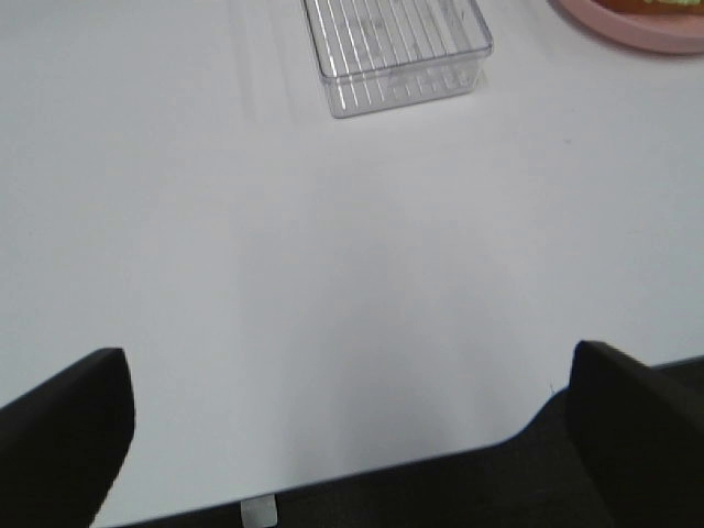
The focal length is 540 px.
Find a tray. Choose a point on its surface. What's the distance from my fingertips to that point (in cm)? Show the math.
Where the fingertips would meet: pixel (349, 382), depth ≈ 12.1 cm
Tray: pixel (389, 54), depth ≈ 47.1 cm
Ahead = object depth - fingertip depth = 47.1 - 12.1 = 35.0 cm
Right of the fingertips ≈ 3.5 cm
Down from the fingertips ≈ -19.2 cm
Total distance = √(ahead² + right² + down²) = √(35.0² + 3.5² + (-19.2)²) = 40.1 cm
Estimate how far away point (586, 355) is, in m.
0.113
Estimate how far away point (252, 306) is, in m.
0.369
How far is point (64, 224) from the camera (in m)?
0.404
